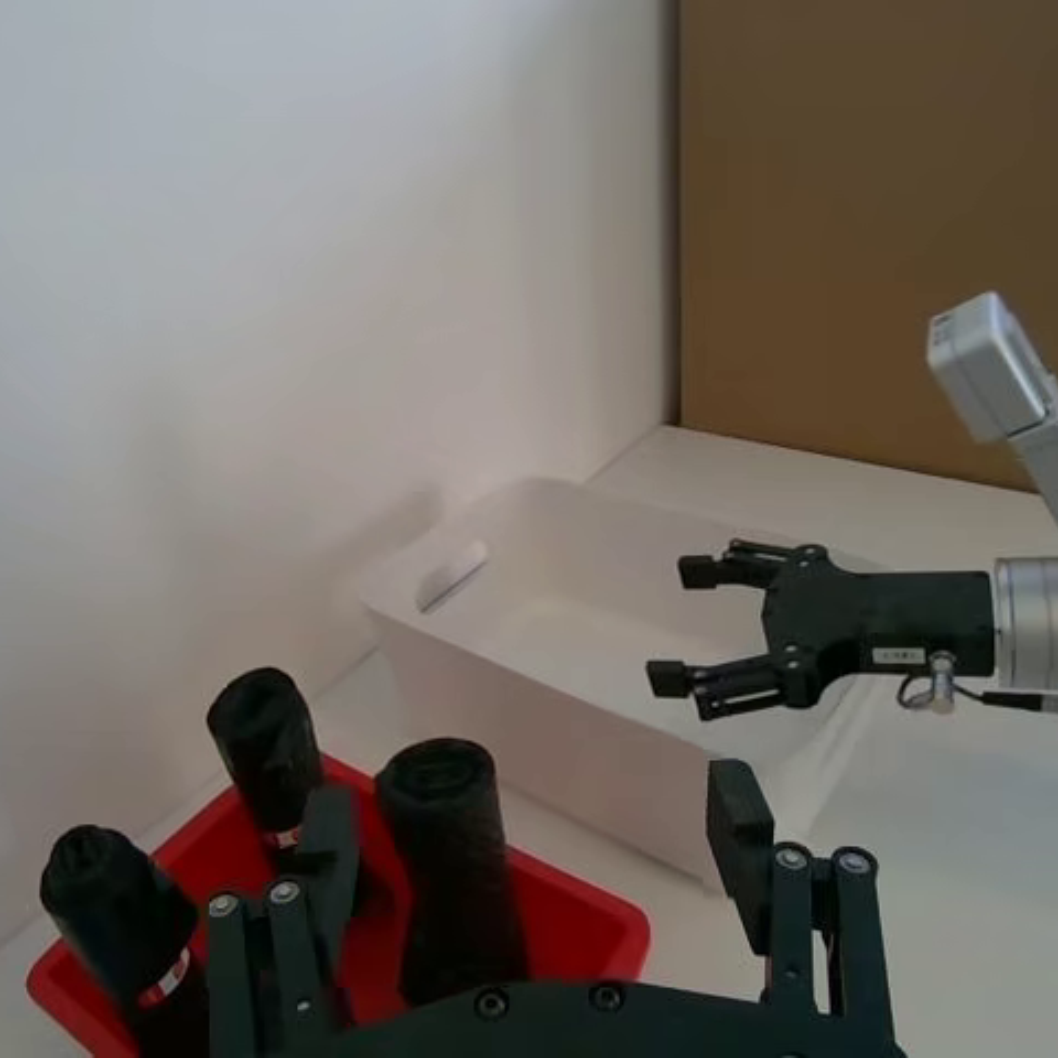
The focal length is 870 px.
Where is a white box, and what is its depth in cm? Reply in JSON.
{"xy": [523, 618], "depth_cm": 69.7}
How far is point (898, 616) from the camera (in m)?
0.382
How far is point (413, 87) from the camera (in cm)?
59.3
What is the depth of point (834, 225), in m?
0.798
